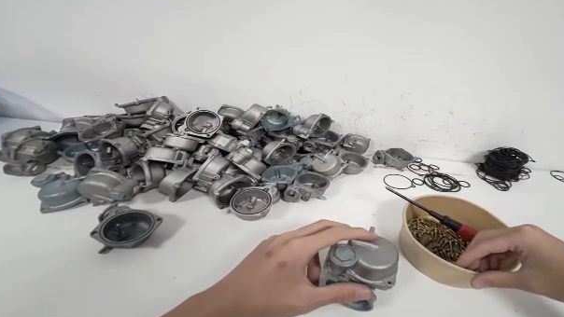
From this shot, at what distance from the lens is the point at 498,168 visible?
0.525 meters

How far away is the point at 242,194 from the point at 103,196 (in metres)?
0.177

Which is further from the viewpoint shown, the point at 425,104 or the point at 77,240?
the point at 425,104

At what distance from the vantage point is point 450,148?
58.6 centimetres

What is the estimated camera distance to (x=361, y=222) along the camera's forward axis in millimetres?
448

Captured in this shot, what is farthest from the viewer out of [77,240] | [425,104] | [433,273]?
[425,104]

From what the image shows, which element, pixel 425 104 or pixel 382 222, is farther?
pixel 425 104

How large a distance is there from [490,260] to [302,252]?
228 millimetres

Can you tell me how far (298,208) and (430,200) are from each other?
19.6 centimetres

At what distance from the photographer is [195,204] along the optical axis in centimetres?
47.8

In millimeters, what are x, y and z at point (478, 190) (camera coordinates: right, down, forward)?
(376, 83, 520)

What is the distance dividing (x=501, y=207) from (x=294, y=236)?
41.5cm

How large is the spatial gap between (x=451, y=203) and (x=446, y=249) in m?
0.081

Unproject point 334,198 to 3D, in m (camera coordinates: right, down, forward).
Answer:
(0.091, 0.084, 0.492)

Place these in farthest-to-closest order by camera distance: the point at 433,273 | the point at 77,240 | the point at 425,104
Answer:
1. the point at 425,104
2. the point at 77,240
3. the point at 433,273

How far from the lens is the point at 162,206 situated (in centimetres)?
47.6

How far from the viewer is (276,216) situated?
45.5 cm

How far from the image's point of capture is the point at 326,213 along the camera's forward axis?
46.2cm

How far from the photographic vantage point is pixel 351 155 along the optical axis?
559 mm

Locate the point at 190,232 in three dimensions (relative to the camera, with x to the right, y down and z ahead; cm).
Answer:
(-11.1, 12.2, 43.3)

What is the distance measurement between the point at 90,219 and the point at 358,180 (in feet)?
1.291

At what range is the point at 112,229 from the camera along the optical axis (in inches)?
16.67
